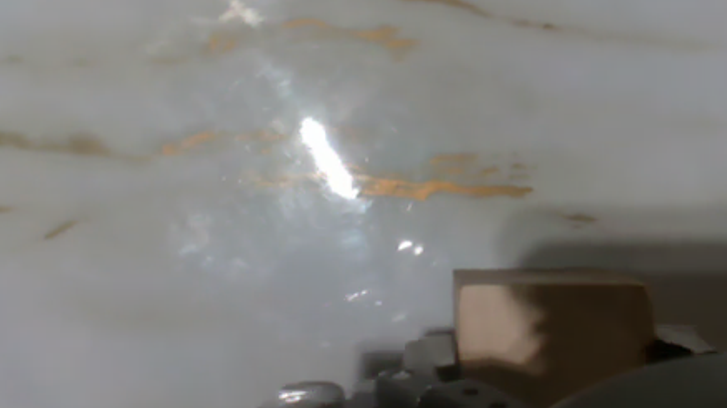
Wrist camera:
Q1. I'd like to know the distance between the surface at x=419, y=102 and the surface at x=633, y=186. (in meters) Leave out the unit.
A1. 0.073

Q2. How far away from the viewer does the surface at x=447, y=257 sit, in meters? Leave out the unit.
A2. 0.236

Q3. distance camera the surface at x=656, y=130
(in meters) Leave out the unit.
A3. 0.232

Q4. What distance is the surface at x=633, y=186 from the camera at, in meters? Leave out the unit.
A4. 0.233

Q5. Estimate the camera's range to the surface at x=419, y=102. (in meters) Leave out the unit.
A5. 0.238

